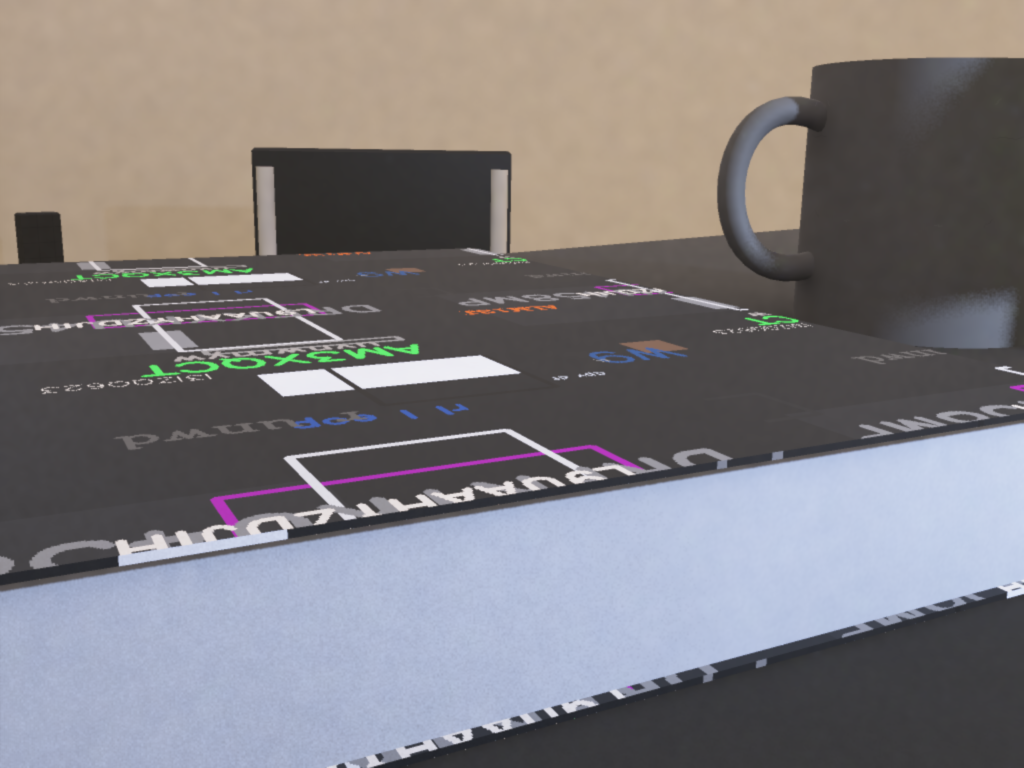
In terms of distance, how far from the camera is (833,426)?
138 mm

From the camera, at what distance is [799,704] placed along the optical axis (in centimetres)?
12.4

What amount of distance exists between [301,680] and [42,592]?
2.7 centimetres

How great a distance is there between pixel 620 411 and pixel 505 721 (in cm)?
4.7

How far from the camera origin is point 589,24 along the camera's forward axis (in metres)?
2.955

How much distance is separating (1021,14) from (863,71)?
3.291 metres

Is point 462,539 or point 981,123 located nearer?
point 462,539

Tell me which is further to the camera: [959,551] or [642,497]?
[959,551]

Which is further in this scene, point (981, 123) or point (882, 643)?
point (981, 123)

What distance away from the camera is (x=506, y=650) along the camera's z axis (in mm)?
116

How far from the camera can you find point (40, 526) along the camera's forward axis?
0.322ft

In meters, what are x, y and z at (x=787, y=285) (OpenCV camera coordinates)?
(0.135, -0.048, 0.503)

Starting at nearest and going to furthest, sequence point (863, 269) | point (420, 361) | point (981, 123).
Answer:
point (420, 361), point (981, 123), point (863, 269)

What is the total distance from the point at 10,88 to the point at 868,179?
2938mm

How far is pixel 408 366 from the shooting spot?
0.171 metres

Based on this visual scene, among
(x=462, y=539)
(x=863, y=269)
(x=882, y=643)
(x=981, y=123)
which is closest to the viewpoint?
(x=462, y=539)

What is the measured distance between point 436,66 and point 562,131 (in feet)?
1.341

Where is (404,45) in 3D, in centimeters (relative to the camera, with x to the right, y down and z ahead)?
(-30.4, -95.7, 289.8)

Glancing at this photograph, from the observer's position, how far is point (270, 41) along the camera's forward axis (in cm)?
284.6

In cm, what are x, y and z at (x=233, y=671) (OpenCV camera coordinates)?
(-2.7, 2.8, 10.1)

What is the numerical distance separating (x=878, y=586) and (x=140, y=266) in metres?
0.230

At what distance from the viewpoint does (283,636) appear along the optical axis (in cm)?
10.3

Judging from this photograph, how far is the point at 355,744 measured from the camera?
0.359 ft
